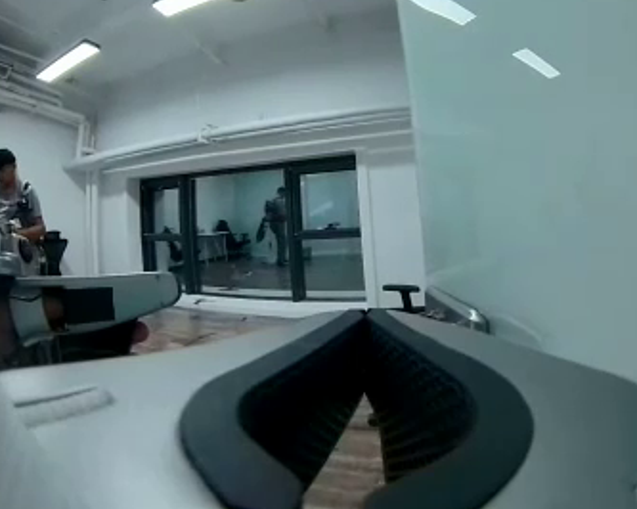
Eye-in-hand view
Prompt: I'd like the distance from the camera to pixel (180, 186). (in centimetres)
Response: 349.3 cm

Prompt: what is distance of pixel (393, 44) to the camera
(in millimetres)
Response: 2143 mm

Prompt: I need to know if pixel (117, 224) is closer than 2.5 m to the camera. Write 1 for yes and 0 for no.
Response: 0

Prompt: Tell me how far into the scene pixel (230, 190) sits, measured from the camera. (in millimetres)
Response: 3370 mm

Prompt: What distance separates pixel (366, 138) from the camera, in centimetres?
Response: 247.5 cm

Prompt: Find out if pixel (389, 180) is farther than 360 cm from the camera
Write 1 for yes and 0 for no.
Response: 0

